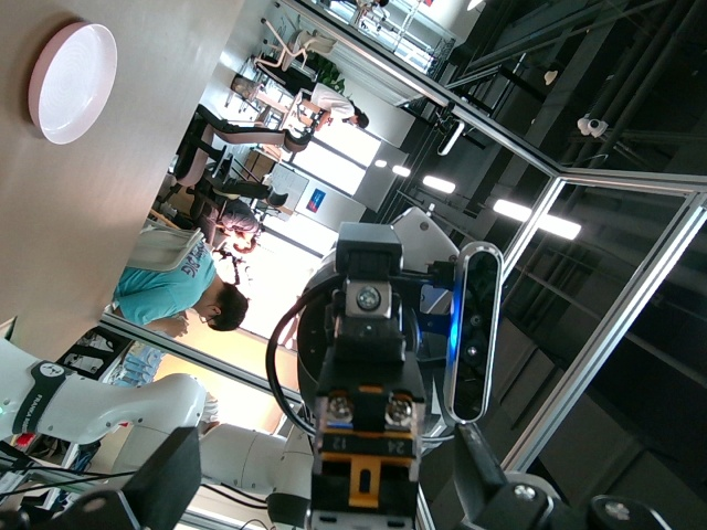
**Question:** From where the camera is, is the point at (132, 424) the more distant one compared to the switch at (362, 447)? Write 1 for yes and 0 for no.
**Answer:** 1

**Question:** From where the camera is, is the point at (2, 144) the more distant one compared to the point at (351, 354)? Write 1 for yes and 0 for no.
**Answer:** 1

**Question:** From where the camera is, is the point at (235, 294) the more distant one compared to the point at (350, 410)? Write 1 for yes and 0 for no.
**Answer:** 1

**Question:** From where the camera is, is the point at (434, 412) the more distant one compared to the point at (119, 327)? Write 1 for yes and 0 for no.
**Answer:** 0

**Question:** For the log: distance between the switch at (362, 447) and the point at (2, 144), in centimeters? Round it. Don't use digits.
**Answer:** Sixty-five centimetres

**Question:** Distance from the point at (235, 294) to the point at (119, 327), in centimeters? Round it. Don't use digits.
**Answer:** Sixty-one centimetres

